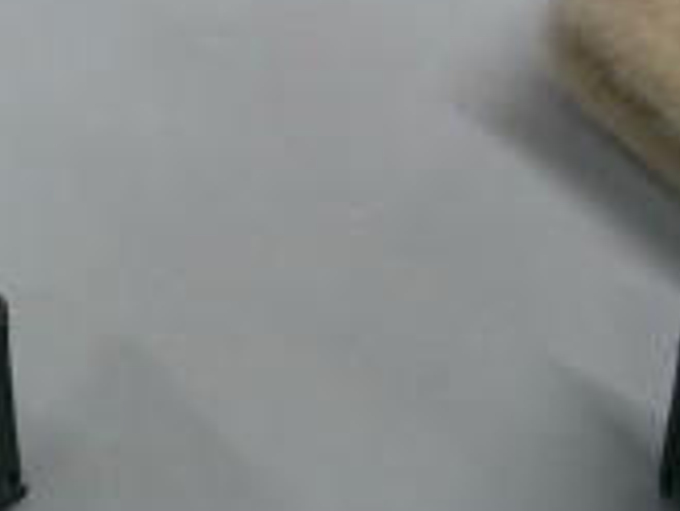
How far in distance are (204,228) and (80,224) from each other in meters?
0.02

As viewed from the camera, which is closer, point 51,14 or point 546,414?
point 546,414

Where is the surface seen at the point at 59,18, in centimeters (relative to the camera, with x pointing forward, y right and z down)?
(14.3, -4.5, -3.8)

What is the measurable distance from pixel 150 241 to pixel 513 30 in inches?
2.70

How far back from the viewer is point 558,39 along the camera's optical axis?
0.13m

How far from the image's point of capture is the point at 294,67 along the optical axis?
0.14 meters

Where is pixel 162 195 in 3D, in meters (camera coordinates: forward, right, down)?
(0.129, -0.026, -0.009)

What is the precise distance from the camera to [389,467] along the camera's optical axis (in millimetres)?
113

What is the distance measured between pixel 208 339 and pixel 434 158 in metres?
0.04

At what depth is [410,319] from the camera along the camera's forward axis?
0.12 metres

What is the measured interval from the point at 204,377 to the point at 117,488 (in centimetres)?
1.8

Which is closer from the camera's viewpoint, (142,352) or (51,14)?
(142,352)

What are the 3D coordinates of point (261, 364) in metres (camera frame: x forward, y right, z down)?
(0.118, -0.011, 0.015)

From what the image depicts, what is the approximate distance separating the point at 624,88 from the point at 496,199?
23 millimetres

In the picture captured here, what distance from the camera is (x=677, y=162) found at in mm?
129

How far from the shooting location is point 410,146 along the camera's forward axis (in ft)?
0.45

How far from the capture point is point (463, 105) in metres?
0.14

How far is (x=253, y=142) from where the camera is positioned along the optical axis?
13.5cm

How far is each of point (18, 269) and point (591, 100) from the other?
85 millimetres

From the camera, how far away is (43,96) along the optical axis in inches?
5.34
